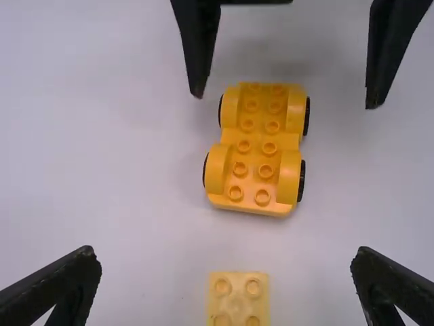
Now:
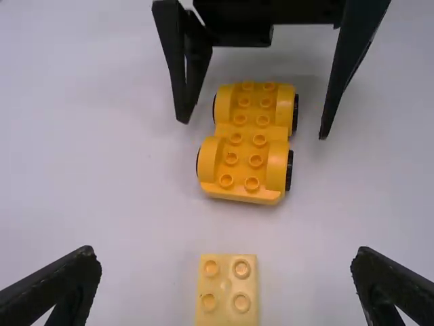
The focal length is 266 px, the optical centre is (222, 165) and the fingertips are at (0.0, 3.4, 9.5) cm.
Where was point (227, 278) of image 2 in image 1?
[239, 297]
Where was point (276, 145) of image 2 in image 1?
[287, 155]
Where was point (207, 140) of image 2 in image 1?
[214, 148]
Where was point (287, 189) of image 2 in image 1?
[299, 201]
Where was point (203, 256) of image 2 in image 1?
[213, 274]
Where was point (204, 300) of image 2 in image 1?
[215, 321]
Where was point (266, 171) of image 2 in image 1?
[278, 183]
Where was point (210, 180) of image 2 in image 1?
[218, 192]
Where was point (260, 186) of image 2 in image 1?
[271, 199]
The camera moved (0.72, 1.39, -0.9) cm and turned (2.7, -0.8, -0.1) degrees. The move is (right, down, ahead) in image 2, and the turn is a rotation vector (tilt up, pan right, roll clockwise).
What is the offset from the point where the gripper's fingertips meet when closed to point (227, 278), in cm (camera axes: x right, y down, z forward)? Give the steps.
Same point in image 1: (239, 297)
Lens distortion: small
Without the rotation = (239, 297) rotated by (-2.7, 0.8, 0.1) degrees = (243, 313)
Disparity in y = 313 - 278 = 35 px
Pixels from centre = 313 - 165 = 148 px
Depth = (focal length × move down - pixels from centre × move ahead) / disparity = (266 × 1.39 - 148 × (-0.9)) / 35 = (369.74 - (-133.2)) / 35 = 502.94 / 35 = 14.4 cm
Right of the camera = (x - centre x) × depth / focal length = (227 - 222) × 14.4 / 266 = 0.3 cm
Down from the camera = (y - centre y) × depth / focal length = (278 - 165) × 14.4 / 266 = 6.1 cm
From the fingertips = (right, down, depth) - fingertips = (0.3, 6.1, 14.4) - (0.0, 3.4, 9.5) = (0.3, 2.7, 4.9) cm
Would the fingertips close on that exact spot? no
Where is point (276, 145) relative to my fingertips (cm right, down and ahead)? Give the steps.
Same point in image 1: (287, 155)
Lens distortion: small
Without the rotation = (287, 155) rotated by (-2.7, 0.8, 0.1) degrees = (291, 168)
Disparity in y = 168 - 145 = 23 px
Pixels from centre = 168 - 165 = 3 px
Depth = (focal length × move down - pixels from centre × move ahead) / disparity = (266 × 1.39 - 3 × (-0.9)) / 23 = (369.74 - (-2.7)) / 23 = 372.44 / 23 = 16.2 cm
Right of the camera = (x - centre x) × depth / focal length = (276 - 222) × 16.2 / 266 = 3.3 cm
Down from the camera = (y - centre y) × depth / focal length = (145 - 165) × 16.2 / 266 = -1.2 cm
From the fingertips = (right, down, depth) - fingertips = (3.3, -1.2, 16.2) - (0.0, 3.4, 9.5) = (3.3, -4.6, 6.7) cm
Would the fingertips close on that exact spot? no
